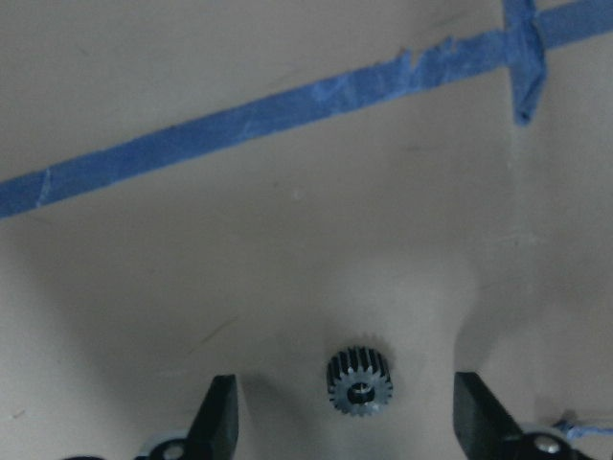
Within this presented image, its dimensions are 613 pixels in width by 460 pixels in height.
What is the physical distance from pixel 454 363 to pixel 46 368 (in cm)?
14.3

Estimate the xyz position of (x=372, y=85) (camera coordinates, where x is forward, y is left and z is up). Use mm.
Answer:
(121, -17, 40)

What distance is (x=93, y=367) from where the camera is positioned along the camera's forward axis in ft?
0.506

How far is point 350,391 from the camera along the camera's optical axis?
0.151m

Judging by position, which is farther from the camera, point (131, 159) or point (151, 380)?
point (151, 380)

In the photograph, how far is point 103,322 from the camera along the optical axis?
14.7 centimetres

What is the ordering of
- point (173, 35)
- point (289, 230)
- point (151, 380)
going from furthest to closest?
1. point (151, 380)
2. point (289, 230)
3. point (173, 35)

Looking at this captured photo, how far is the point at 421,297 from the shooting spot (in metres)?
0.147

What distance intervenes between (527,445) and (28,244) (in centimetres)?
14.9

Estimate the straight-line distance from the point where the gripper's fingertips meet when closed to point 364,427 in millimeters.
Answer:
20

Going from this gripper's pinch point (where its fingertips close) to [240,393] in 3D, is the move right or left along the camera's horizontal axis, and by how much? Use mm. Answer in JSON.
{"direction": "left", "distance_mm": 37}

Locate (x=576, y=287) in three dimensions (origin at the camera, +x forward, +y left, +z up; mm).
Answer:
(146, -88, -18)

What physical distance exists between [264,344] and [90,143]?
83 millimetres

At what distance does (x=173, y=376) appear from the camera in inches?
6.15

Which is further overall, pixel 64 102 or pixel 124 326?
pixel 124 326

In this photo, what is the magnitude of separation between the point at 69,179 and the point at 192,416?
0.094 metres

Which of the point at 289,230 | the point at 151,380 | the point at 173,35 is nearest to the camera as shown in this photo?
the point at 173,35

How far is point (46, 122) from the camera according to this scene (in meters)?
0.123

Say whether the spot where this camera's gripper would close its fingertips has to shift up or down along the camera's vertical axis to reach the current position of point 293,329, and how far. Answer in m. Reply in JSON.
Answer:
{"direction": "up", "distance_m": 0.025}

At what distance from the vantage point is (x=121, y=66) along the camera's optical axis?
0.386 ft

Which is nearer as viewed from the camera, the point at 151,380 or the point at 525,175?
the point at 525,175

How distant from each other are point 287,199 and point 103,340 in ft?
0.263

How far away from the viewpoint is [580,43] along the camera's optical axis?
11.8cm

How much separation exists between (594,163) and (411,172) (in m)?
0.054

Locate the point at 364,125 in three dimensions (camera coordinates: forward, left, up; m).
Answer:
(0.125, -0.016, 0.030)

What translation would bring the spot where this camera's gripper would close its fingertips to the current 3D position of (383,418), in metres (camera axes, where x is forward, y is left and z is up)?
(0.006, -0.015, -0.012)

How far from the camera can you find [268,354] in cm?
15.4
